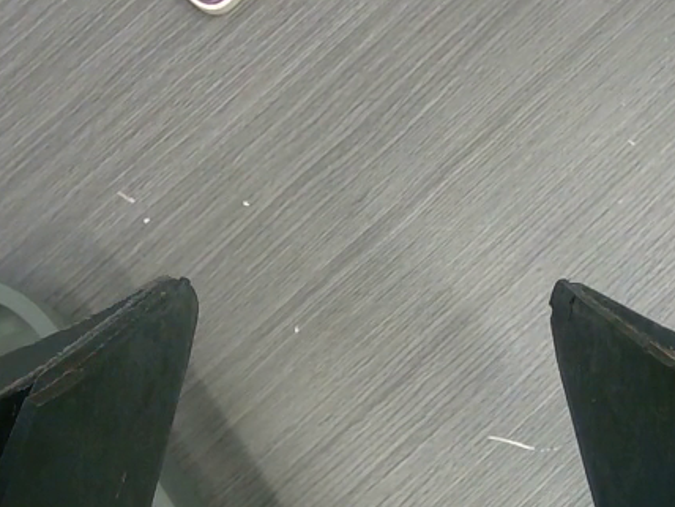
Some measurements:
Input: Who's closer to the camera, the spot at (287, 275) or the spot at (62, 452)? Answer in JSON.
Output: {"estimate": "spot at (62, 452)"}
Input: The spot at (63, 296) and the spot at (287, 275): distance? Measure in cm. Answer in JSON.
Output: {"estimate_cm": 12.4}
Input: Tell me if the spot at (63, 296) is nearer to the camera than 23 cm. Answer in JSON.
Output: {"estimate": false}
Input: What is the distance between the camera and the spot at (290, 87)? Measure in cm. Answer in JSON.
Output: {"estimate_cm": 33.8}
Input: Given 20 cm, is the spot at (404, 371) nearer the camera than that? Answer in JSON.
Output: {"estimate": false}
